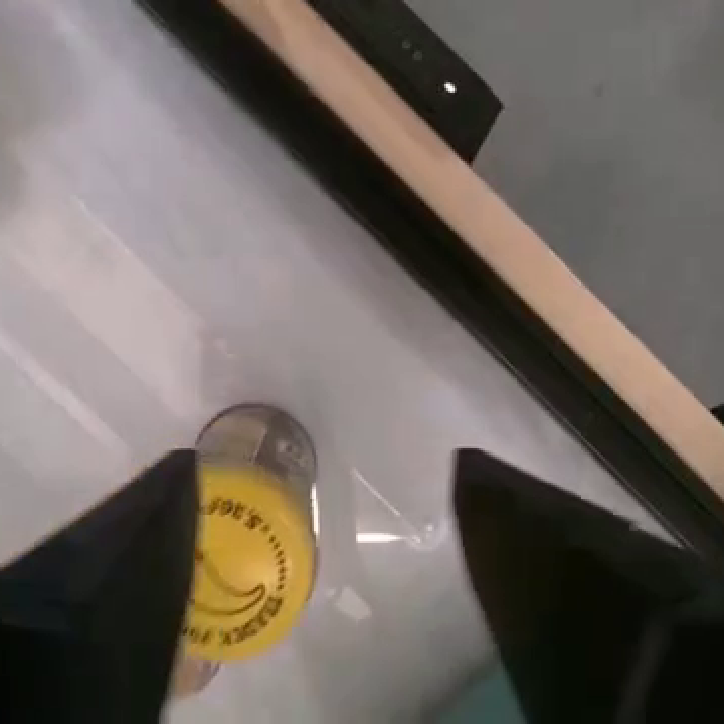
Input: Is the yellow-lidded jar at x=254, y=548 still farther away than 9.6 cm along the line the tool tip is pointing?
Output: No
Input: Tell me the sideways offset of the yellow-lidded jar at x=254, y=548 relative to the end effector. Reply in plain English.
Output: Close to 1.4 cm to the left.
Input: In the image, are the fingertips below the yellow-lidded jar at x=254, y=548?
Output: No.
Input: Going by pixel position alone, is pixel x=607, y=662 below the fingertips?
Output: Yes.
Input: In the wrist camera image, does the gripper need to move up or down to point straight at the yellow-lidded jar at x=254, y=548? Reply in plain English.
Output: Shift down, then it points at the yellow-lidded jar at x=254, y=548.
